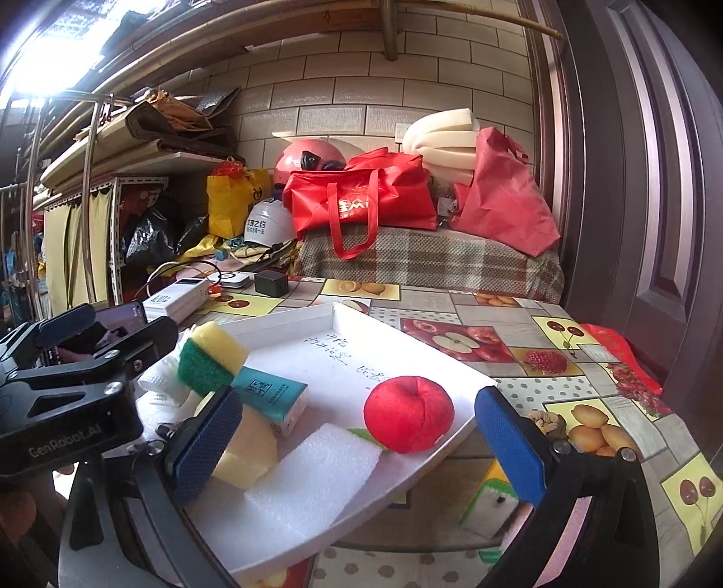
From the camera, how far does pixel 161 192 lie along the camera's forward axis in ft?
2.900

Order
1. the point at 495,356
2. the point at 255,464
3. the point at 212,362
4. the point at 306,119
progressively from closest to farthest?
the point at 255,464 → the point at 212,362 → the point at 495,356 → the point at 306,119

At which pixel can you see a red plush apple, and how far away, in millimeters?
(410, 413), 173 millimeters

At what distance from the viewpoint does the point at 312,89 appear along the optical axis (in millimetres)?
858

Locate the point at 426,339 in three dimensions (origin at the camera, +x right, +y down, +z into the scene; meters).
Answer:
(0.096, 0.045, 0.386)

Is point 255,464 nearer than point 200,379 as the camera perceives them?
Yes

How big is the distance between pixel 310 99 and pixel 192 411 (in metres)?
1.142

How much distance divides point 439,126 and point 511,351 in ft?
2.040

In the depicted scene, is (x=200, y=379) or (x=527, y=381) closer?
(x=200, y=379)

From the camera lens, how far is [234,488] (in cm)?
14.4

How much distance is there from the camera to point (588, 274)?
580mm

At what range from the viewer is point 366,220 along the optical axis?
0.660 metres

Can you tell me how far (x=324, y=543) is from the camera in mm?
109

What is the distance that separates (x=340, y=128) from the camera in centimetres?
90.6

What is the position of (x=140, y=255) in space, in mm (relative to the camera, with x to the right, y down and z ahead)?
(-787, -185, 771)

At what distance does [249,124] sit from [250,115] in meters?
0.044

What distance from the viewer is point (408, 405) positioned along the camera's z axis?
17.8cm

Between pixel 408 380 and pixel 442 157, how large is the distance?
2.284ft
